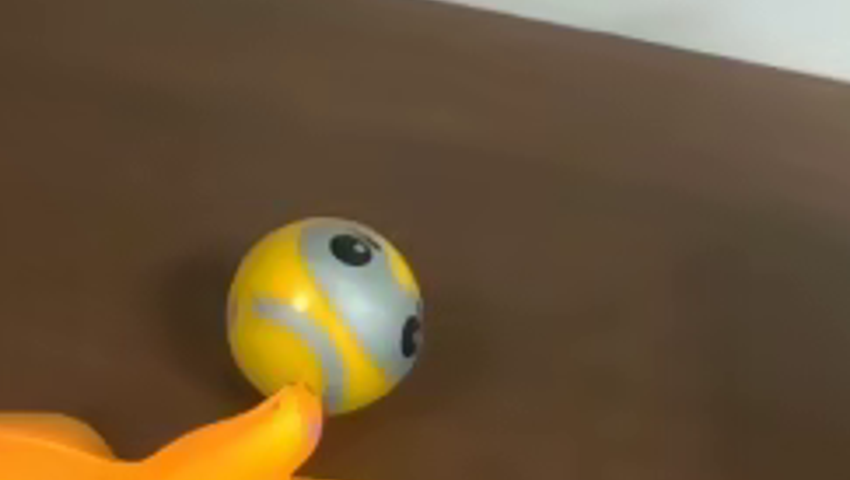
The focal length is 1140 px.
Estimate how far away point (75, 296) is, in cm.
37.3
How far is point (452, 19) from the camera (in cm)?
59.2
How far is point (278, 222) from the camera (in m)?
0.42
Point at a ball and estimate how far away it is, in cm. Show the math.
Location: (323, 296)
Edges: (229, 315), (421, 315)
Span in the image = 421 - 229 = 192 px
True span ≈ 5.4 cm
Depth = focal length * true span / span in the image = 1140 * 5.4 / 192 = 32.1 cm
